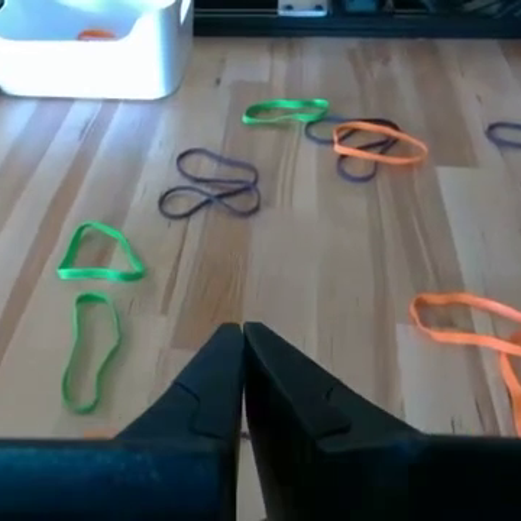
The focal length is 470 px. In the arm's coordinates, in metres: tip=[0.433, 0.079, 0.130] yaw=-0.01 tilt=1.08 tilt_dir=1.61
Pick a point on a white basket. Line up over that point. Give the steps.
White basket: pixel (44, 64)
Spot straight below the gripper: (252, 507)
Offset right in the image ≈ -0.158 m
Offset up in the image ≈ 0.346 m
Image right, in the arm's axes = (cos(yaw), sin(yaw)) = (cos(-0.01), sin(-0.01)) = (1.000, -0.010)
Image up, in the arm's axes = (-sin(yaw), cos(yaw)) = (0.010, 1.000)
Move = offset right × image right + offset up × image up = -0.158 × (1.000, -0.010) + 0.346 × (0.010, 1.000) = (-0.155, 0.348) m
Target = tip + move = (0.433, 0.079) + (-0.155, 0.348) = (0.278, 0.427) m
Length of the move = √((-0.155)² + 0.348²) = 0.381 m
Lined up before moving (within 0.02 m)? 0.381 ≥ 0.02, so no
